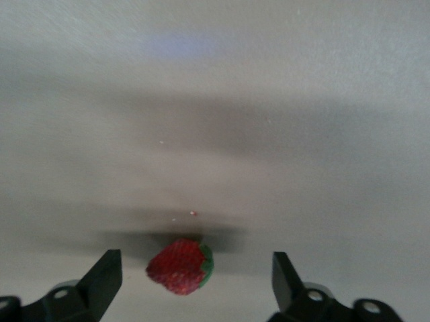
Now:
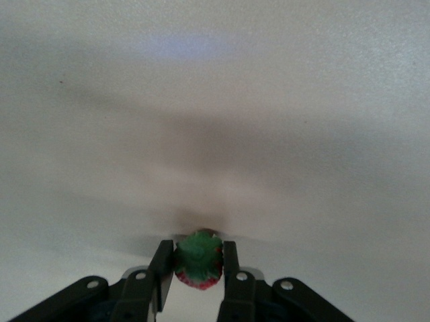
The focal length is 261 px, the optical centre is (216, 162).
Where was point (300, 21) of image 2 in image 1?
[300, 224]
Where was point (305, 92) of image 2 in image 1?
[307, 261]
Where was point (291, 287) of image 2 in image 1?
on the gripper
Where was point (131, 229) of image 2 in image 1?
out of view
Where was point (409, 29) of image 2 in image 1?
[375, 218]
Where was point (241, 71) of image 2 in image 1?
[261, 256]
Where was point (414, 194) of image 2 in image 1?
[396, 310]
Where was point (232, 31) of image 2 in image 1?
[253, 235]
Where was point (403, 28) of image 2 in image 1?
[371, 218]
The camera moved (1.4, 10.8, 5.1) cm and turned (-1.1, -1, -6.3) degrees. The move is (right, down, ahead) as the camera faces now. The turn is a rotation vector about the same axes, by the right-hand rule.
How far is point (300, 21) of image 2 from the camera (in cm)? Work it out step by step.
Match in image 1: (300, 224)
Lens distortion: small
Corrected for the turn = (300, 224) rotated by (1.1, 1, 6.3) degrees = (298, 228)
Shift in y = 228 − 21 = 207 px
Pixels from centre = 228 − 162 = 66 px
Depth = (focal length × move down − pixels from centre × move ahead) ÷ shift = (261 × 10.8 − 66 × 5.1) ÷ 207 = (2818.8 − 336.6) ÷ 207 = 2482.2 ÷ 207 = 12.0 cm
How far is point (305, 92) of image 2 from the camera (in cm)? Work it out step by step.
Match in image 1: (307, 261)
Lens distortion: small
Corrected for the turn = (307, 261) rotated by (1.1, 1, 6.3) degrees = (300, 265)
Shift in y = 265 − 92 = 173 px
Pixels from centre = 265 − 162 = 103 px
Depth = (focal length × move down − pixels from centre × move ahead) ÷ shift = (261 × 10.8 − 103 × 5.1) ÷ 173 = (2818.8 − 525.3) ÷ 173 = 2293.5 ÷ 173 = 13.3 cm
